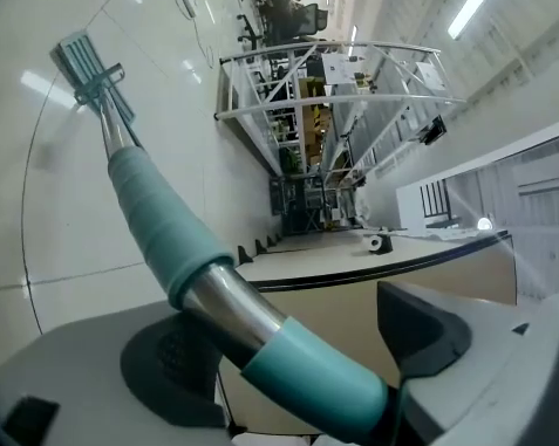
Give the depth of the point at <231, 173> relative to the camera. ~1.353m
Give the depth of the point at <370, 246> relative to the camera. ~0.964m
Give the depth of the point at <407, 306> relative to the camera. ~0.074m
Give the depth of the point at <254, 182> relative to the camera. ~1.933m
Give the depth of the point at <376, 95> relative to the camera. ~0.880m
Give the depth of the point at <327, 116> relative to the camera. ~1.212m
